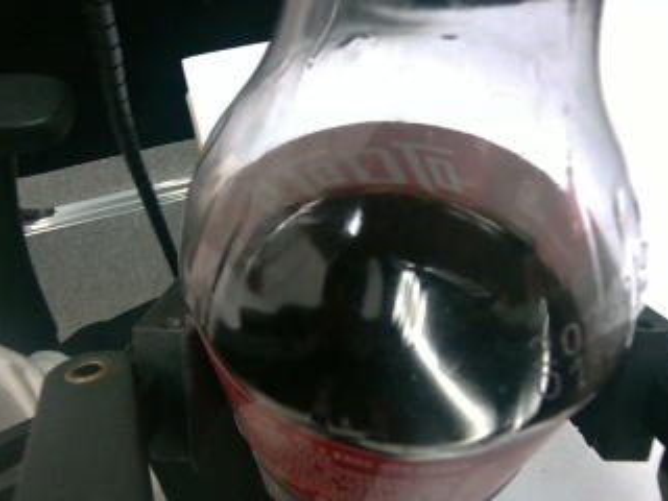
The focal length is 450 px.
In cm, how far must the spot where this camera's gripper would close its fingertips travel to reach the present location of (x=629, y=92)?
34.0

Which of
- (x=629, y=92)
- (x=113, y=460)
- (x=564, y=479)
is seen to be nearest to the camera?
(x=113, y=460)

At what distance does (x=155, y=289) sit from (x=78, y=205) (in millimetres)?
402

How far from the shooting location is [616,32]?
1.358ft

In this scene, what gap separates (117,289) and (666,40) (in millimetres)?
1004

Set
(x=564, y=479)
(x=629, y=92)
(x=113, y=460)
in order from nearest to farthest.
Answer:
(x=113, y=460) → (x=564, y=479) → (x=629, y=92)

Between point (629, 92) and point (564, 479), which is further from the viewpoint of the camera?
point (629, 92)

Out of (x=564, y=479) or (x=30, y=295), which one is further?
(x=30, y=295)

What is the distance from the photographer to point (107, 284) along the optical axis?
99.8 cm

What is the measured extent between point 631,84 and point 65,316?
1.03 m

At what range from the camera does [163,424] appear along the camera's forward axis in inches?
2.99

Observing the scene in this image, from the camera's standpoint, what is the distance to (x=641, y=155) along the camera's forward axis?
0.29 metres

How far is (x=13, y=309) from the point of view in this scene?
15.13 inches

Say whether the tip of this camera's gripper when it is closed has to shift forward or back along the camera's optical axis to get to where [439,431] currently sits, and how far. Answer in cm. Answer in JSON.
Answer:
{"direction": "back", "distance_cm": 5.3}

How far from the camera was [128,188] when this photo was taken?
1.21m

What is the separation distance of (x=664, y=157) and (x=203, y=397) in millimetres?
321

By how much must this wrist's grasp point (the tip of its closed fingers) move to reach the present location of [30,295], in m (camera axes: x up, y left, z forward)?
(-0.030, 0.271, 0.277)

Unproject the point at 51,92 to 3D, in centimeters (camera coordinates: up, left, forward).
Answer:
(10.7, 19.1, 30.7)

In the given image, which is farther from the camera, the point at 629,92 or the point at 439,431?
the point at 629,92

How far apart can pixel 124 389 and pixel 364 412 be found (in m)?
0.04

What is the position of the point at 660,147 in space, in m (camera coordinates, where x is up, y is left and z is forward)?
(0.067, -0.213, 0.292)

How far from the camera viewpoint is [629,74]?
0.36m

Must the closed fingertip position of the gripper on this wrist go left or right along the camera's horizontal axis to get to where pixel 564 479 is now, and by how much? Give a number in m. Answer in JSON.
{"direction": "right", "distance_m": 0.073}

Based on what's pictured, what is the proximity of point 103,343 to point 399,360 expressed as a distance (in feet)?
1.04

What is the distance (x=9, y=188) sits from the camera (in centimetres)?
32.8

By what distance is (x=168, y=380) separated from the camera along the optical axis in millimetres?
74

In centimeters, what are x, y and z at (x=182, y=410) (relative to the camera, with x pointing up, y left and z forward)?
(-2.6, 2.5, 7.5)
